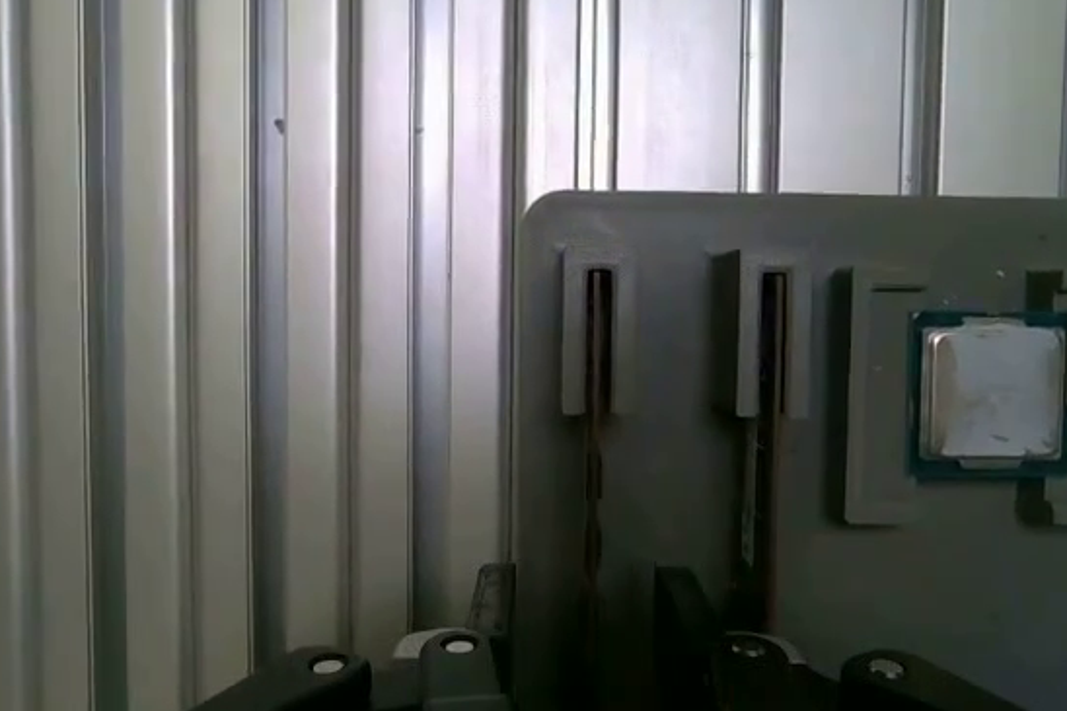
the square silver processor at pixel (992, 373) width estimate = 3.2 cm
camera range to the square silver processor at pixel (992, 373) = 16.7 cm
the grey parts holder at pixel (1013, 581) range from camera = 18.1 cm
